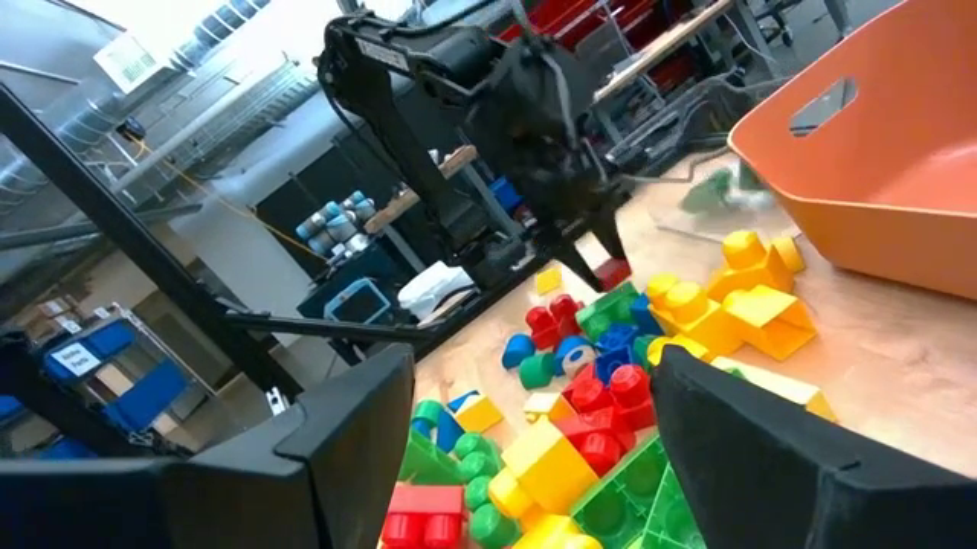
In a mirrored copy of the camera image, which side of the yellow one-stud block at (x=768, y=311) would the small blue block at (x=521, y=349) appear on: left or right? right
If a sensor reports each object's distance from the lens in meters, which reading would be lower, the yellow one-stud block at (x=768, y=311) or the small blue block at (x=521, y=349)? the yellow one-stud block
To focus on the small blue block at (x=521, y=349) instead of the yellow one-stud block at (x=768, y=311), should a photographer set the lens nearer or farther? farther
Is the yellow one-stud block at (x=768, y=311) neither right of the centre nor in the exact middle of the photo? no
